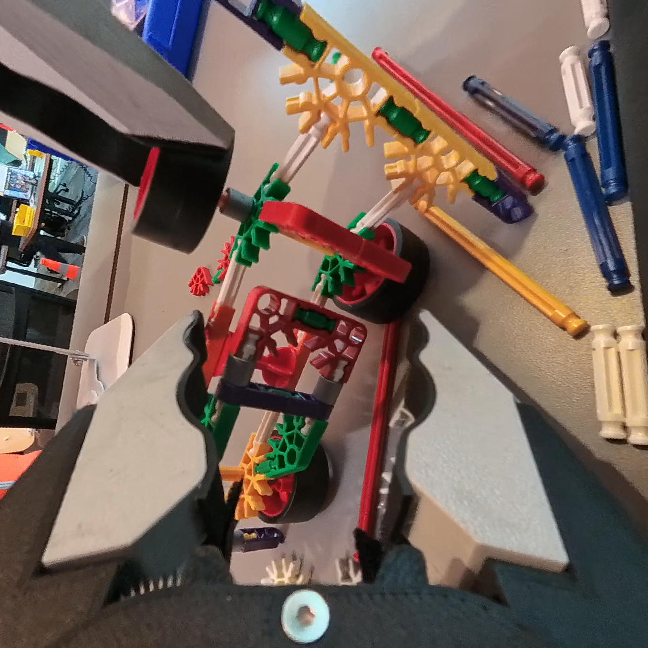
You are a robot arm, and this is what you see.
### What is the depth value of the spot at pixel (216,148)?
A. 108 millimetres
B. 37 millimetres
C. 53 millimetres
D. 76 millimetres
A

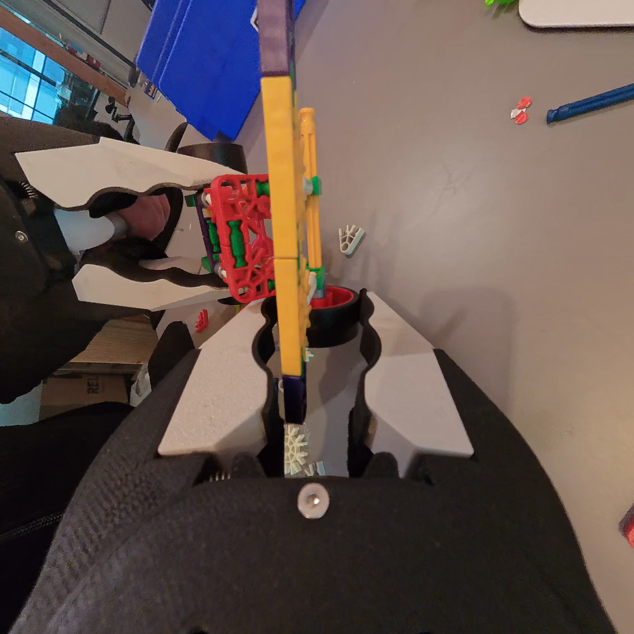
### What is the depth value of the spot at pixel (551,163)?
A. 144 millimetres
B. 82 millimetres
A

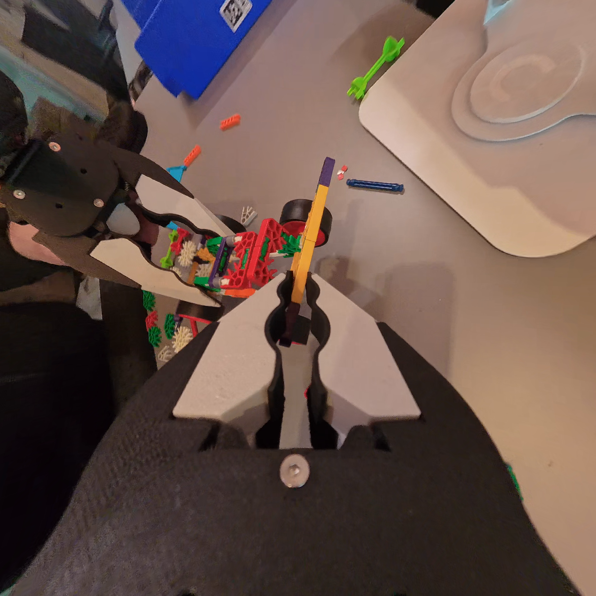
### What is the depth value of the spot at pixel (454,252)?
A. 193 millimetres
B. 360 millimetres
A

